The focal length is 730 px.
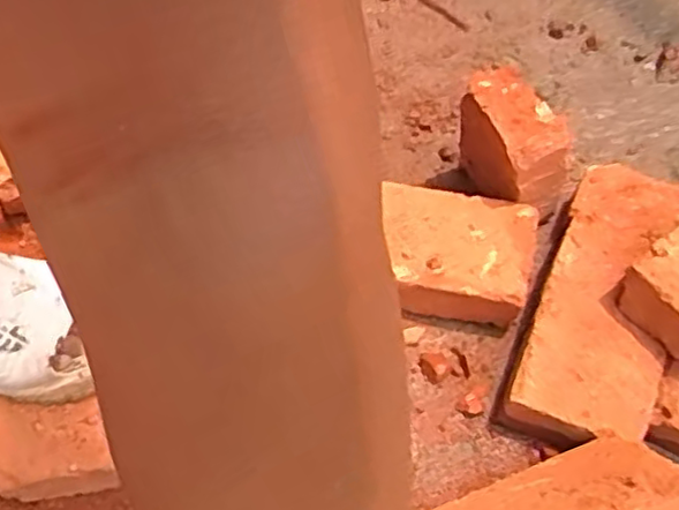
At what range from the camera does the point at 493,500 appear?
1.698 ft

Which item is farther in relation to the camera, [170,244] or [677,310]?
[677,310]

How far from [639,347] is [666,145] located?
27.3 centimetres

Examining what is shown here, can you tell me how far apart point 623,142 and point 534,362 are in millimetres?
350

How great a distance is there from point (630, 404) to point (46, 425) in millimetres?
454

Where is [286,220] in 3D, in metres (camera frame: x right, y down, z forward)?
(-0.010, -0.006, 0.136)

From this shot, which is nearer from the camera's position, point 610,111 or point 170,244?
point 170,244

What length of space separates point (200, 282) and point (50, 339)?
458 mm

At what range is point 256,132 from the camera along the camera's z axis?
0.131 m

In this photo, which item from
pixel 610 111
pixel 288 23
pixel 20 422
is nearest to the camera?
pixel 288 23

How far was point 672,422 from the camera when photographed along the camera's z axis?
582 millimetres

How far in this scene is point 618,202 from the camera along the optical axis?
2.297 ft

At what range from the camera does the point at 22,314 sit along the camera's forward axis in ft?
1.791

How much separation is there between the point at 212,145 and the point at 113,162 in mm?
19

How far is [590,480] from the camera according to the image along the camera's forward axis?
1.626 feet

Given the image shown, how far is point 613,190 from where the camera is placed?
2.339 ft

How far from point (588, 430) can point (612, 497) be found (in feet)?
0.330

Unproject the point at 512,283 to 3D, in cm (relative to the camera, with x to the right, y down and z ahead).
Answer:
(14.8, 2.5, 63.9)

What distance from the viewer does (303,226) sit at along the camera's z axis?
0.448 feet

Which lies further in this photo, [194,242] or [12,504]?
[12,504]

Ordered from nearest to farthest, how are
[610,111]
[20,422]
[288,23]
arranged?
[288,23] < [20,422] < [610,111]

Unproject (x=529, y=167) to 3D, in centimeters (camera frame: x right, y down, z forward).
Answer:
(16.0, -7.2, 63.7)

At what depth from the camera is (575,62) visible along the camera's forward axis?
874 mm
